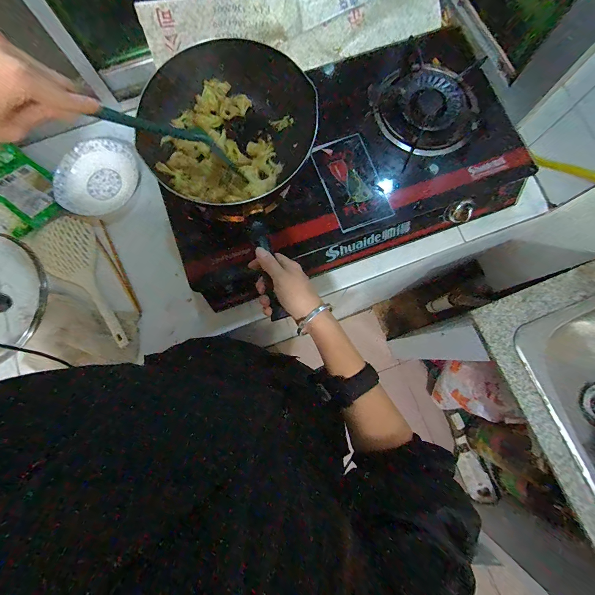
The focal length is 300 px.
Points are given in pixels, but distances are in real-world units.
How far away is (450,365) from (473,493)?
484 millimetres

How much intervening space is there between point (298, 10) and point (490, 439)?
4.352 ft

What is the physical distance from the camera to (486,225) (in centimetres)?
64.8

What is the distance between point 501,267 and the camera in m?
0.99

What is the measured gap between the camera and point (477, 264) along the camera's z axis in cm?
107.0

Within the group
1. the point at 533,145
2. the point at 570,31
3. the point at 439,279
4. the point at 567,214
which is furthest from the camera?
the point at 439,279

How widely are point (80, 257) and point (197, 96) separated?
0.41 meters

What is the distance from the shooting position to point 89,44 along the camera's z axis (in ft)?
1.94

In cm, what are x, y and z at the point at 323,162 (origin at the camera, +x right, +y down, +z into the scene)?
(4.9, -26.1, 58.2)

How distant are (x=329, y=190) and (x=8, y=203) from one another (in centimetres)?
63.2

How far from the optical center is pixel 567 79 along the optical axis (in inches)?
22.14

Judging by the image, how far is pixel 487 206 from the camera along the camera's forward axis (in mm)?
617

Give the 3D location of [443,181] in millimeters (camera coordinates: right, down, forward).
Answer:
(281, -223, 580)

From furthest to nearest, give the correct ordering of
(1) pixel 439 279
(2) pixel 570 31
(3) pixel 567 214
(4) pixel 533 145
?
(1) pixel 439 279 > (3) pixel 567 214 > (4) pixel 533 145 > (2) pixel 570 31

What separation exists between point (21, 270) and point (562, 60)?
1156 millimetres

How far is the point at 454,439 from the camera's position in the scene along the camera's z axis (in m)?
1.21

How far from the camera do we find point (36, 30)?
549 mm

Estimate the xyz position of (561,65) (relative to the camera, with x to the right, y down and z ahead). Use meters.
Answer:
(0.494, -0.434, 0.564)

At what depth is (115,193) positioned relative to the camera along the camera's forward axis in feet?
2.25

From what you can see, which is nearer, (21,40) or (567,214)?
(21,40)

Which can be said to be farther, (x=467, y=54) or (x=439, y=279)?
(x=439, y=279)

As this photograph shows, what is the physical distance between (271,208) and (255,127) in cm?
13.9

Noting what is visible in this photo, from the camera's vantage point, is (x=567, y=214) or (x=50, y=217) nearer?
(x=50, y=217)
